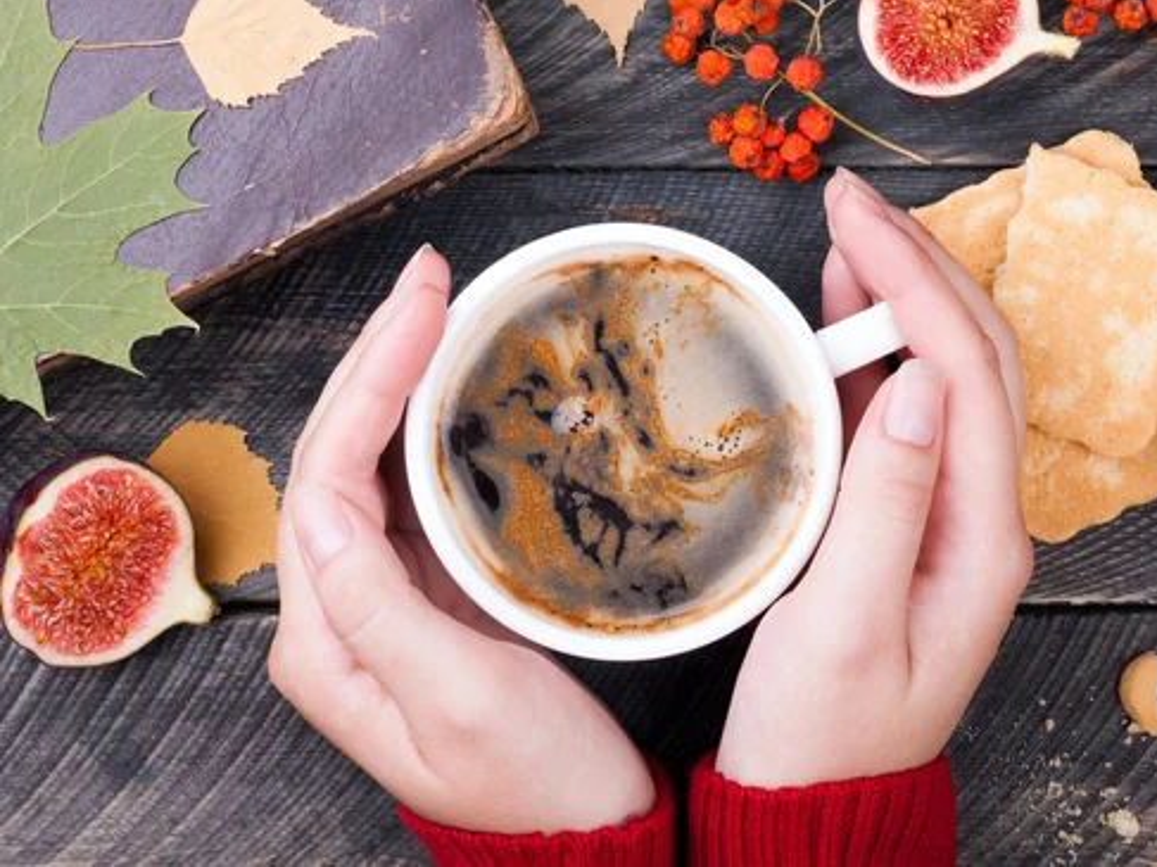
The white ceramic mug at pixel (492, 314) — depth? about 0.459m
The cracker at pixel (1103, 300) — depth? about 0.506m
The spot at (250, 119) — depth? about 0.493m
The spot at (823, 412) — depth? about 0.445m
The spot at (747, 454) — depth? about 0.470m
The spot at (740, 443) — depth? about 0.470m
